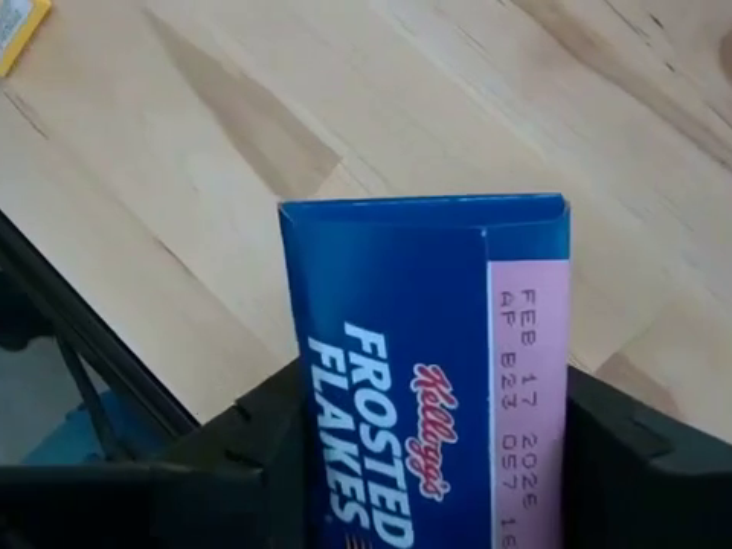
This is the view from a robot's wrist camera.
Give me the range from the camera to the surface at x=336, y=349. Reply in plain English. Its depth is about 7.1 centimeters.
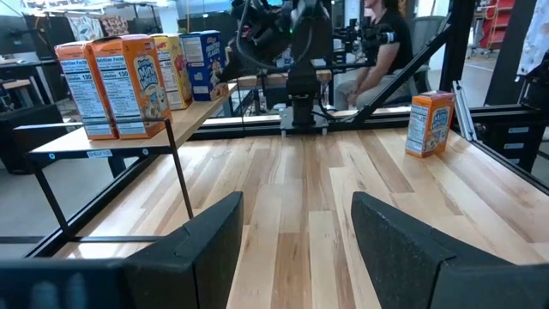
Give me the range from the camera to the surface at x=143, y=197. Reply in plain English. Its depth is about 51.4 centimeters.
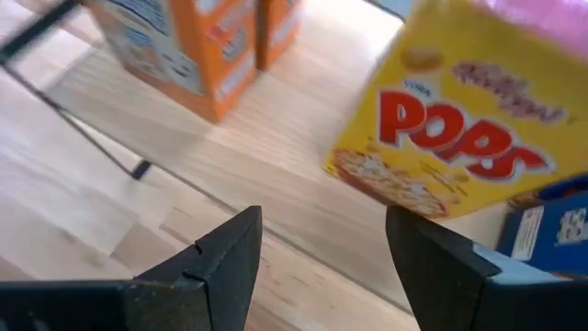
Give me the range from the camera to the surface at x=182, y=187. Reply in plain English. Its depth is about 31.2 centimeters.
